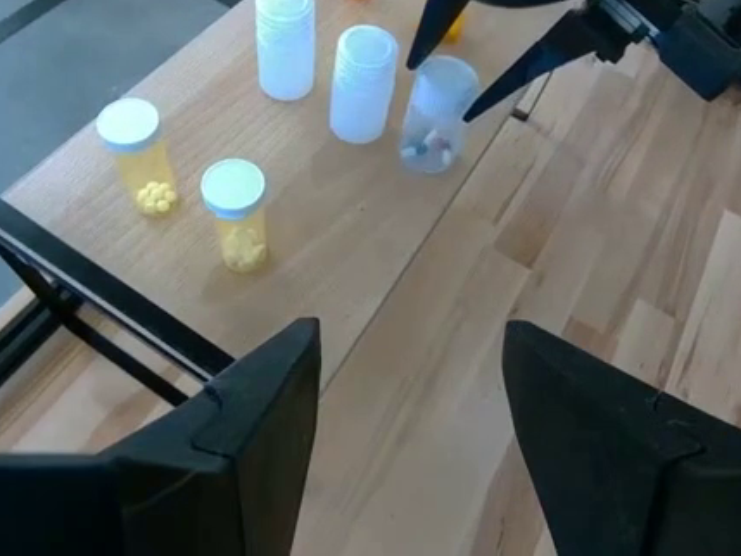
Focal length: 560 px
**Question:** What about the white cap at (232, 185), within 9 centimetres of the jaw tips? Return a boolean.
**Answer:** false

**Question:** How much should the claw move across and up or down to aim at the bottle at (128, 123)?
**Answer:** left: 11.7 centimetres, then up: 2.4 centimetres

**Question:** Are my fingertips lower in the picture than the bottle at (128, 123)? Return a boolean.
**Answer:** true

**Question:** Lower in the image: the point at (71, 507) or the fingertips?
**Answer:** the point at (71, 507)

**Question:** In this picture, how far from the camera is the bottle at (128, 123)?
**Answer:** approximately 24.5 centimetres

